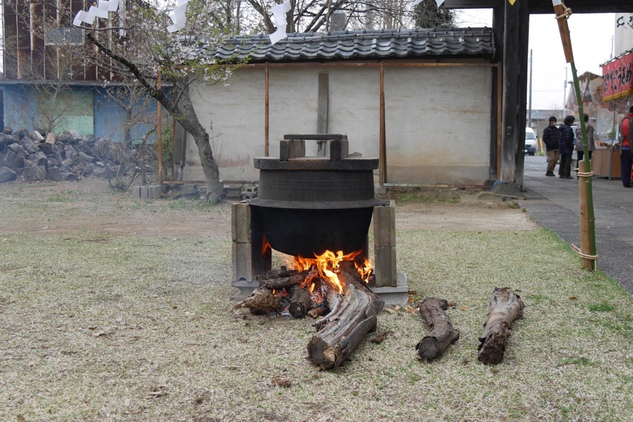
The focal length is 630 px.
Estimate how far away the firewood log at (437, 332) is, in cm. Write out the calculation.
Endpoints: (431, 297), (431, 360)
Physical span: about 38.5 cm
Span in pixels = 360 - 297 = 63 px
Distance from the camera = focal length * physical span / span in pixels = 630 * 38.5 / 63 = 385.0 cm
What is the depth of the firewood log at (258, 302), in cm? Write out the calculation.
Endpoints: (239, 302), (280, 306)
Physical span: about 29.1 cm
Span in pixels = sqrt((280 - 239)^2 + (306 - 302)^2) = 41 px
Distance from the camera = focal length * physical span / span in pixels = 630 * 29.1 / 41 = 447.1 cm
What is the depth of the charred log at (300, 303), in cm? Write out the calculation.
Endpoints: (298, 284), (298, 318)
Physical span: about 23.6 cm
Span in pixels = 318 - 284 = 34 px
Distance from the camera = focal length * physical span / span in pixels = 630 * 23.6 / 34 = 437.3 cm
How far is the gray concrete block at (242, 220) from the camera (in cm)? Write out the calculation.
Endpoints: (241, 202), (241, 243)
Physical span: about 31.4 cm
Span in pixels = 243 - 202 = 41 px
Distance from the camera = focal length * physical span / span in pixels = 630 * 31.4 / 41 = 482.5 cm
